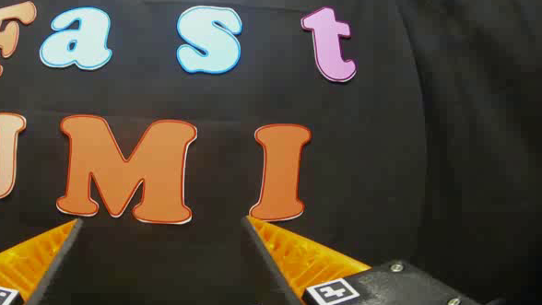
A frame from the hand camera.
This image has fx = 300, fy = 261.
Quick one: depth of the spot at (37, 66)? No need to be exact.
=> 632 millimeters
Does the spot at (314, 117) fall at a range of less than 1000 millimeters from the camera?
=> Yep
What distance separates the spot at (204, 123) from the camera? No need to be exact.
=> 763 millimeters
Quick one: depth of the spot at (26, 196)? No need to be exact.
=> 613 millimeters
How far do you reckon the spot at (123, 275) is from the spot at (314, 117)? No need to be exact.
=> 715 millimeters
